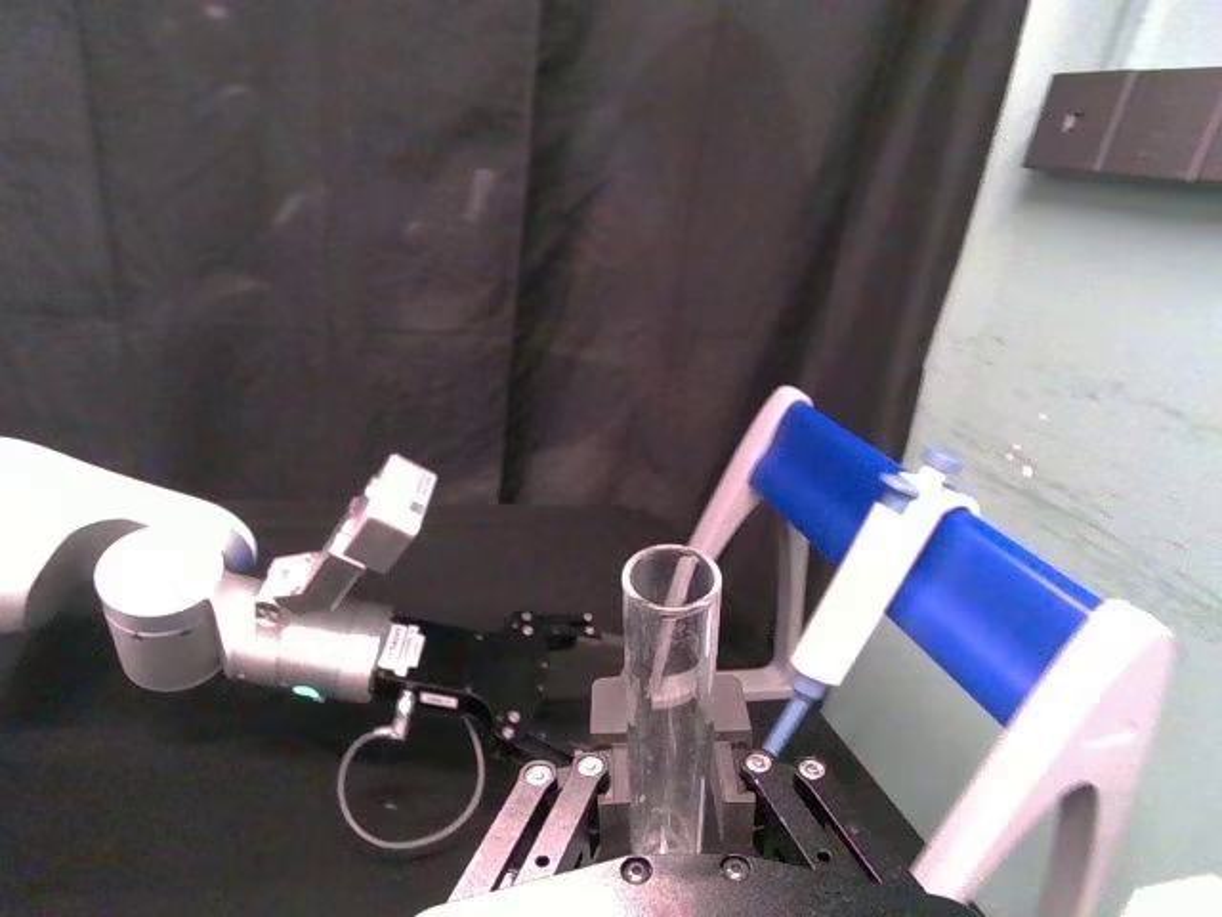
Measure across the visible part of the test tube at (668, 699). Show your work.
True size ≈ 1.5 cm
Edges: (627, 699), (709, 699)
Size in the image = 709 - 627 = 82 px
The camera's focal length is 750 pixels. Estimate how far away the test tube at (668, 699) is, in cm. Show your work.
Distance = focal length × true size / size in the image = 750 × 1.5 / 82 = 13.7 cm
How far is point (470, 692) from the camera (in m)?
0.43
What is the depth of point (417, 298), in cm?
75.4
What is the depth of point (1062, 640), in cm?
31.7
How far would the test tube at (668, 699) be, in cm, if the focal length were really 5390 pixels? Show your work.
Distance = focal length × true size / size in the image = 5390 × 1.5 / 82 = 98.6 cm
